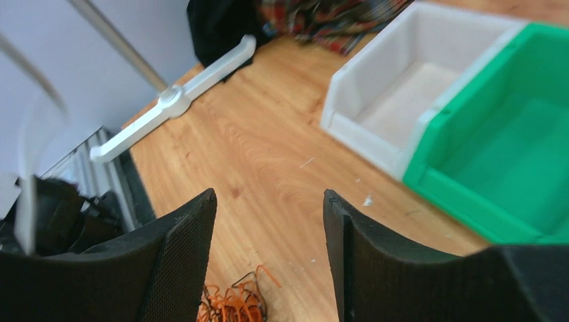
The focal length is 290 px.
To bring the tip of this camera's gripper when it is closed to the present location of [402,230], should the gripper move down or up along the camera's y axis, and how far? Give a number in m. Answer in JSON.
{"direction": "down", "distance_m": 0.051}

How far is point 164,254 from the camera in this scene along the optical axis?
81 mm

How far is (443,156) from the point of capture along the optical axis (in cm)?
28.5

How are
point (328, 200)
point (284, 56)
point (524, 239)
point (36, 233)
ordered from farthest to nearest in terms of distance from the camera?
1. point (284, 56)
2. point (36, 233)
3. point (524, 239)
4. point (328, 200)

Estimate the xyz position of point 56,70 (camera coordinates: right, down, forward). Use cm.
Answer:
(-41.5, -16.4, 52.5)

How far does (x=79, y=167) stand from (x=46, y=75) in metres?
0.179

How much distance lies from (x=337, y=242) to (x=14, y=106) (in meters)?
0.668

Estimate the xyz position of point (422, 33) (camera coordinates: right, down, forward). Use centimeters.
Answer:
(17.2, -15.4, 35.0)

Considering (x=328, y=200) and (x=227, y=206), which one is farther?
(x=227, y=206)

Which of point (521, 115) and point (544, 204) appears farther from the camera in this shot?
point (521, 115)

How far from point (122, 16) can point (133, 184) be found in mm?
316

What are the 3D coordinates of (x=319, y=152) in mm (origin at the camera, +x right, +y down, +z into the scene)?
(49, -9, 373)

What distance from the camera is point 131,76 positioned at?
602 mm

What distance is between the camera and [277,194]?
14.31 inches

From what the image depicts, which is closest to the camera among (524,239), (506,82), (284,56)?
(524,239)

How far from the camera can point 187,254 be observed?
0.101 metres

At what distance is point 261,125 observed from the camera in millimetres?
442

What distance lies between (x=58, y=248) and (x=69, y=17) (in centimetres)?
39.9

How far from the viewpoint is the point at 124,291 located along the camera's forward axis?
6.1cm

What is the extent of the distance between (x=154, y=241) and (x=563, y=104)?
0.381 m

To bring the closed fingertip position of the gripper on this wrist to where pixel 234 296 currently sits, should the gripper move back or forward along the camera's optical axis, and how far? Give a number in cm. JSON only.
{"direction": "forward", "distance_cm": 13.6}

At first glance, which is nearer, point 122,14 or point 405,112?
point 405,112

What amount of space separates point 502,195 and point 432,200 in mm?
70

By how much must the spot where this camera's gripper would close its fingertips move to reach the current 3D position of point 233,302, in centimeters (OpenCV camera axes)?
(-4.0, 11.9, 12.7)

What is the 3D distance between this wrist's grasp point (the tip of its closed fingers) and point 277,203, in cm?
21.1

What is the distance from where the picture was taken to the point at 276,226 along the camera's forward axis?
34.0 centimetres

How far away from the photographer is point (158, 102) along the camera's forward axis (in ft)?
1.759
